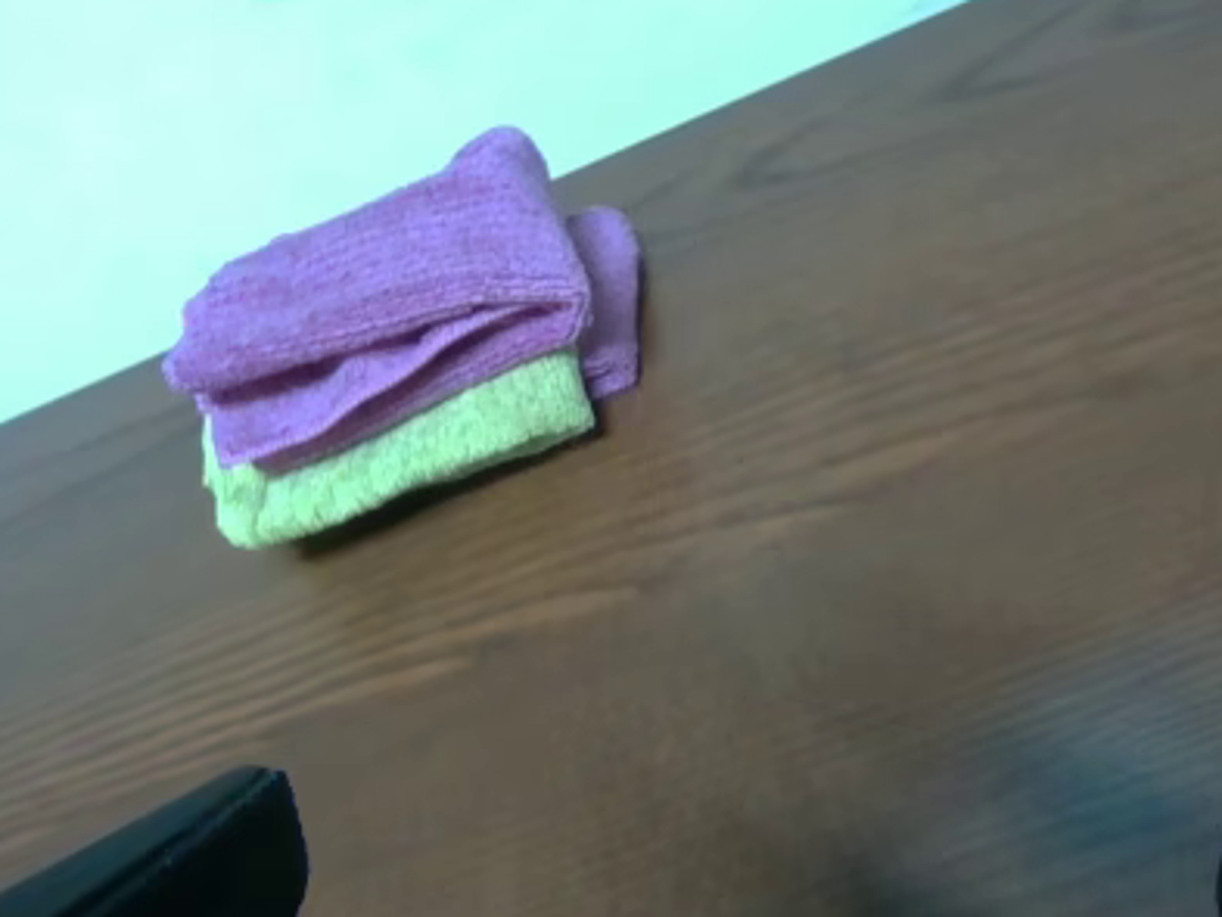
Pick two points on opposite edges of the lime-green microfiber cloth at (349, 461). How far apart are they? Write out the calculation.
True size ≈ 14.1 cm
Edge pixels: (213, 489), (591, 412)
Size in pixels = √((591 − 213)² + (489 − 412)²) = 386 px
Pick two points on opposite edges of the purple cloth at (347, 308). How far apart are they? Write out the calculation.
True size ≈ 19.1 cm
Edge pixels: (175, 348), (636, 242)
Size in pixels = √((636 − 175)² + (348 − 242)²) = 473 px
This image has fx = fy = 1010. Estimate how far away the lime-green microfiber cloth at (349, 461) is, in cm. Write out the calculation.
Depth = focal length × true size ÷ size in pixels = 1010 × 14.1 ÷ 386 = 36.9 cm
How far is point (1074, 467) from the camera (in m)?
0.306
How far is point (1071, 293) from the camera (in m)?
0.365
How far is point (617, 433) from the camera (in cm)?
39.7
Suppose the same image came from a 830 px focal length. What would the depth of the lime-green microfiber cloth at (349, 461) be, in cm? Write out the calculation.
Depth = focal length × true size ÷ size in pixels = 830 × 14.1 ÷ 386 = 30.3 cm
